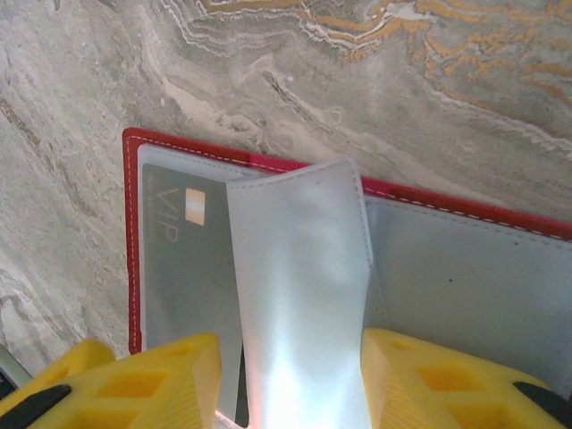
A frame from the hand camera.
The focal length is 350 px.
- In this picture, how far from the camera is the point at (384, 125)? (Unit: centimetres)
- about 8.4cm
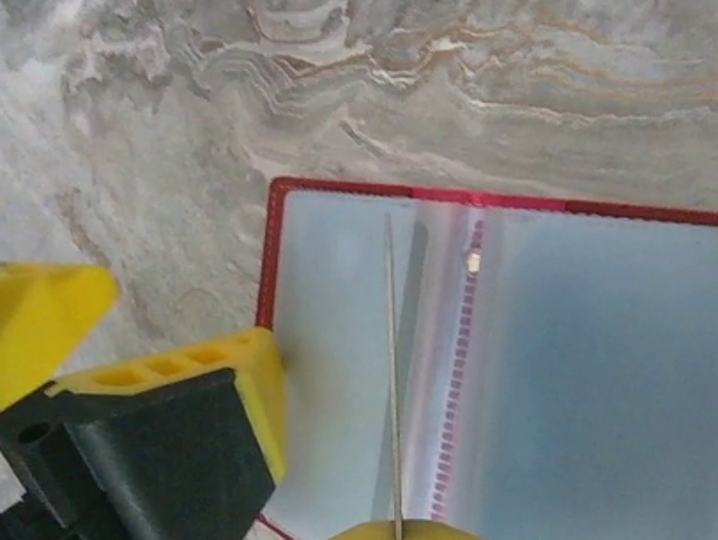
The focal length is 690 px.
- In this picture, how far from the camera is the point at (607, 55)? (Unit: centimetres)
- about 14.4cm
